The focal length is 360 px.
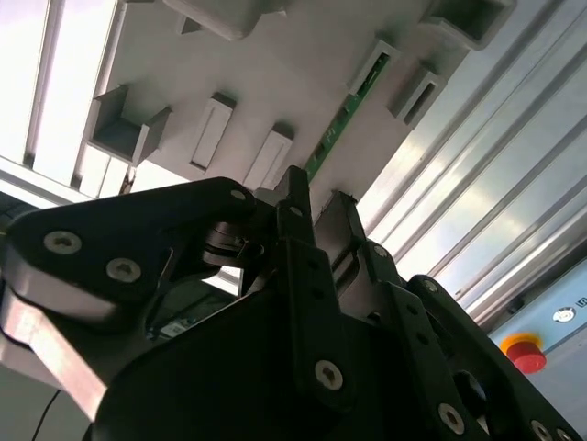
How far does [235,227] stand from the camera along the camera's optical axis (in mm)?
111

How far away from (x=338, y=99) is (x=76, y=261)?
0.717 ft

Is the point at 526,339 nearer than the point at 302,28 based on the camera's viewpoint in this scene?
No

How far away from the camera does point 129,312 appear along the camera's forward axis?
0.068m

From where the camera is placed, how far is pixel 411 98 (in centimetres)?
23.0

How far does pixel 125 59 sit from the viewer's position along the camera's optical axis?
24.7cm

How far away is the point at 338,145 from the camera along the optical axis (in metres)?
0.271

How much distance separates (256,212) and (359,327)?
4.9 cm

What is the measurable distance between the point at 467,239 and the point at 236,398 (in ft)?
0.997

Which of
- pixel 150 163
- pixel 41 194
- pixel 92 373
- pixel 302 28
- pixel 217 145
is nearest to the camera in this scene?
pixel 92 373

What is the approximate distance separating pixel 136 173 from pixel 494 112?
0.283m

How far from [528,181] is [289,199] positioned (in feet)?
0.810

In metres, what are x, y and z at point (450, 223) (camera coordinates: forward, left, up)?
(0.310, -0.136, -0.005)

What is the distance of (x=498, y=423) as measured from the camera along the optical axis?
0.086 metres

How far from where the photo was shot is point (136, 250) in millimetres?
77

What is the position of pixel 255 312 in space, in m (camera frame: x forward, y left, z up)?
(0.080, 0.008, -0.021)

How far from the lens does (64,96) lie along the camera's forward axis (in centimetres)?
27.1

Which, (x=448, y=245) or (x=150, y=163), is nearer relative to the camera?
(x=150, y=163)

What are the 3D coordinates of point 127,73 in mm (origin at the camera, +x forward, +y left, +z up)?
(252, 115, 101)

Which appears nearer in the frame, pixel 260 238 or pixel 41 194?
pixel 260 238

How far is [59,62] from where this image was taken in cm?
25.8

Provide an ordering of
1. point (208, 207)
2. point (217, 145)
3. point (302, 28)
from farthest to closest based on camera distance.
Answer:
point (217, 145), point (302, 28), point (208, 207)

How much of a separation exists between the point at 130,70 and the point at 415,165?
22.1cm
